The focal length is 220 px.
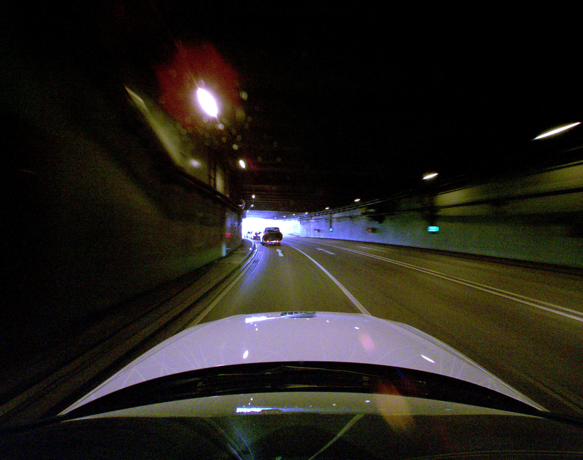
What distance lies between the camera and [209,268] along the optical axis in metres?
8.49

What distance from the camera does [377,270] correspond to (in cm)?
796

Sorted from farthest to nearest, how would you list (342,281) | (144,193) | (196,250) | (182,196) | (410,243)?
(410,243), (196,250), (182,196), (342,281), (144,193)

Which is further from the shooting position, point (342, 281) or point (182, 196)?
point (182, 196)

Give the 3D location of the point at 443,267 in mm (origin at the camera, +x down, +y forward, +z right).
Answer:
(1419, 8096, 5494)

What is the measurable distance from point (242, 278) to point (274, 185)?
36.6ft

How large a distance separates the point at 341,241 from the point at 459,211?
519 inches

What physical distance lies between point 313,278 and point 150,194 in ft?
16.2

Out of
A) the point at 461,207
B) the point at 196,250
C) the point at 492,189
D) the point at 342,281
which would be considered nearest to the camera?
the point at 342,281

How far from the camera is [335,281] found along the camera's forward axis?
6384 millimetres

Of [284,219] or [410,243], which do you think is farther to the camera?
[284,219]

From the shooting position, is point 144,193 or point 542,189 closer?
point 144,193

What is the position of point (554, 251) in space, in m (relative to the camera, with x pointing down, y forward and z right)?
(0.82, 8.06, 9.58)

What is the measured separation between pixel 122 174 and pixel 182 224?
270 cm

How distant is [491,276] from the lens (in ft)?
21.4

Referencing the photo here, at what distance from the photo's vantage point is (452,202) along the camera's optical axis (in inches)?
511

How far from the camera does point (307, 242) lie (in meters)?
24.7

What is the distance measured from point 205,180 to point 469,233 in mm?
13602

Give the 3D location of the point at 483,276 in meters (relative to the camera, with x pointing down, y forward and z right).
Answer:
(1.41, 6.54, 5.65)

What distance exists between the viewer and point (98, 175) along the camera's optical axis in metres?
3.88

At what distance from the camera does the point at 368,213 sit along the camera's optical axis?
74.0 ft

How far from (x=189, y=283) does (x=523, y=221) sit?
12989 mm

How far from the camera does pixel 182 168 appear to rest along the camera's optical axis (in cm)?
696
